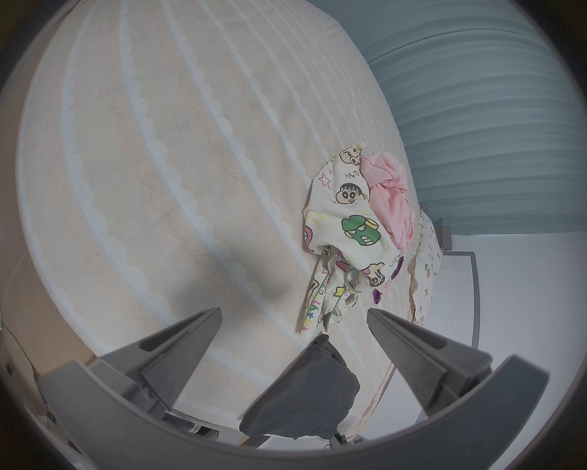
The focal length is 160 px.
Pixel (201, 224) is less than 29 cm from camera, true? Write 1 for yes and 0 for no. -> 1
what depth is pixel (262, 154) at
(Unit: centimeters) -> 17.8 cm
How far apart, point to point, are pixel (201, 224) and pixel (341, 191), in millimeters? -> 182 mm
